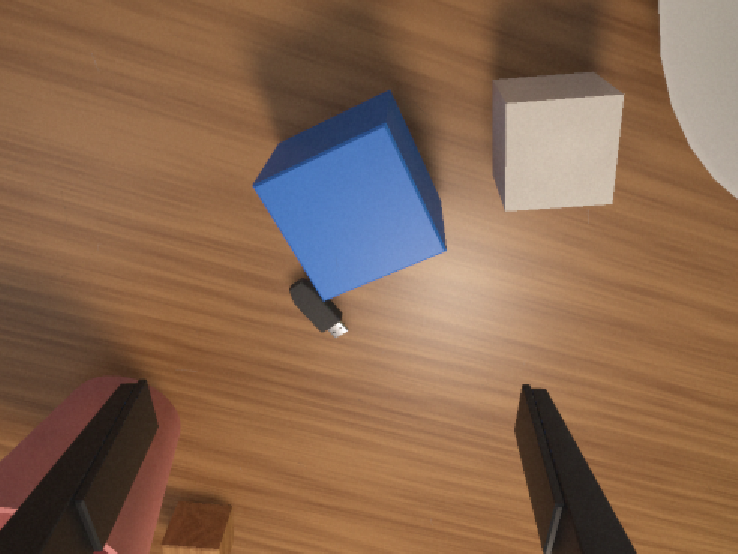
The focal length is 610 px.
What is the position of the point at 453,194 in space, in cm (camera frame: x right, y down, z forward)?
(3.5, -3.4, 24.8)

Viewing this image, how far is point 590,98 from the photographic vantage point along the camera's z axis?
7.51 inches

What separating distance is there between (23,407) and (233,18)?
22.5cm

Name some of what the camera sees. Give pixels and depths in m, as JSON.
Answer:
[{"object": "cup", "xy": [24, 473], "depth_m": 0.236}, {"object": "block", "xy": [354, 197], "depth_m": 0.200}, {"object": "cube", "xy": [555, 140], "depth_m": 0.198}, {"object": "plug", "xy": [317, 308], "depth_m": 0.269}]

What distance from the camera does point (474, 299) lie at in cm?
27.1

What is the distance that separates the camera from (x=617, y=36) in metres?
0.22

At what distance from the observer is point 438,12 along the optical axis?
0.709 ft

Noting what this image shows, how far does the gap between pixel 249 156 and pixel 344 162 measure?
0.07 metres

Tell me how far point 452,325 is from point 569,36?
0.13 metres

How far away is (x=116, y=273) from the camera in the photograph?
275 mm

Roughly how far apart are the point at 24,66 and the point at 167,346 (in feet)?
0.42

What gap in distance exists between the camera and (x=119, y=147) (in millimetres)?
247

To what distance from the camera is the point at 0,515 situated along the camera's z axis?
0.27 meters

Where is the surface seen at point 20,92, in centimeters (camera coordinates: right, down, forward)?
(-13.1, -6.9, 23.9)

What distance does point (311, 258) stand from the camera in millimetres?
211
